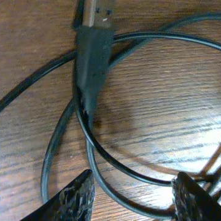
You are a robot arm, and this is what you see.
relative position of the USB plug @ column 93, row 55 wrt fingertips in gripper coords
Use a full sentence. Measured from the fingertips in the gripper frame, the USB plug @ column 93, row 55 lies 0.018 m left, 0.056 m up and 0.013 m forward.
